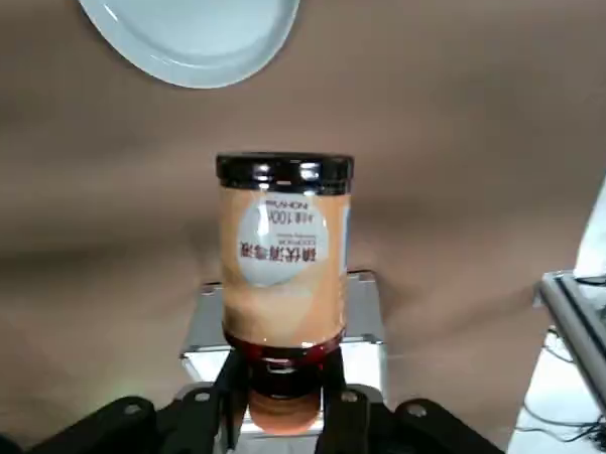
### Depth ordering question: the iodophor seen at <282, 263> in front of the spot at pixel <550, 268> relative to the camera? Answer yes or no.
yes

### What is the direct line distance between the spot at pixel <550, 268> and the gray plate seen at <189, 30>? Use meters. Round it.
0.53 meters

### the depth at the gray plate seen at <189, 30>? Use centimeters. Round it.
35 centimeters

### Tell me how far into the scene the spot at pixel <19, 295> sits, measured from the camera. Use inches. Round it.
23 inches

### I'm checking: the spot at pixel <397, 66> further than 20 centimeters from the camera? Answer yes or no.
yes

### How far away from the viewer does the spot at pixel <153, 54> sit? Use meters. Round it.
0.36 meters

